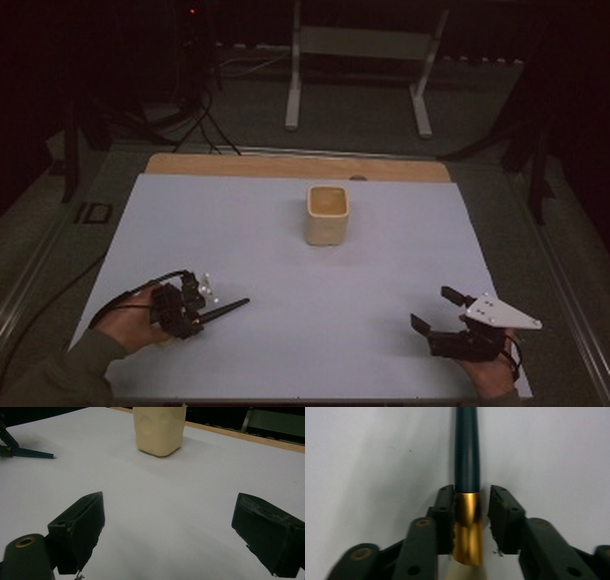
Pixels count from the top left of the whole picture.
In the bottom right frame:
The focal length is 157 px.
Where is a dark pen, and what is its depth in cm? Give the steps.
Pixel: (467, 450)
Edges: (455, 486), (480, 486)
Apparent size = 480 - 455 = 25 px
Physical size ≈ 1.4 cm
Distance = focal length × physical size / apparent size = 157 × 1.4 / 25 = 8.8 cm
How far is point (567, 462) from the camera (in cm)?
10.5
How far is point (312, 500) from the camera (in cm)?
11.9
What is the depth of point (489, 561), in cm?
11.7
